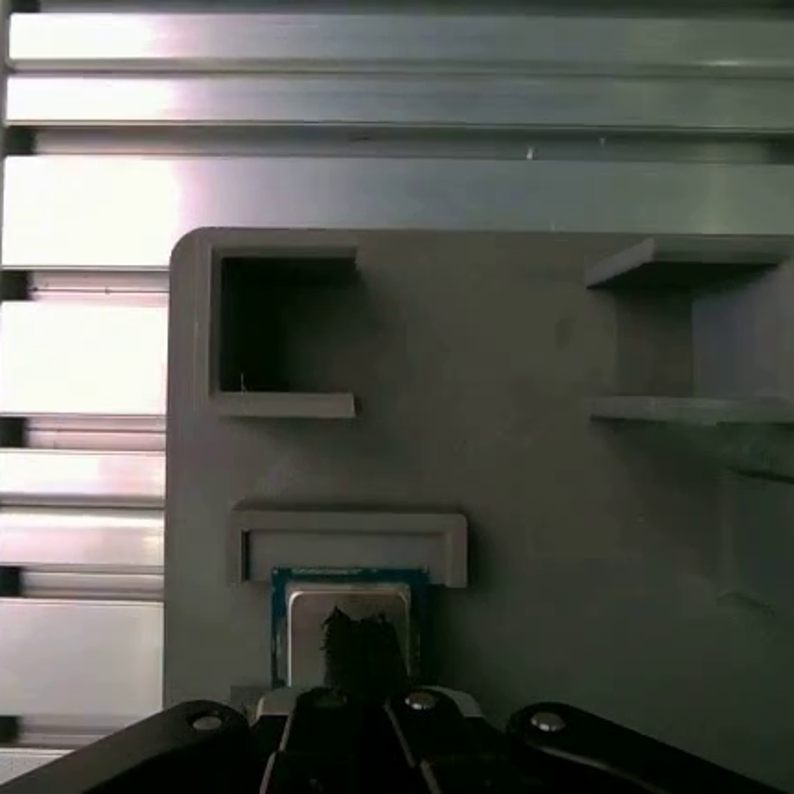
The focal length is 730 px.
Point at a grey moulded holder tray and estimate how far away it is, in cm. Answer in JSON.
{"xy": [713, 310], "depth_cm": 17.6}
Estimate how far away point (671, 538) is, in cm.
18.5
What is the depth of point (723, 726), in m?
0.184
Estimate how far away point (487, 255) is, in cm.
18.9
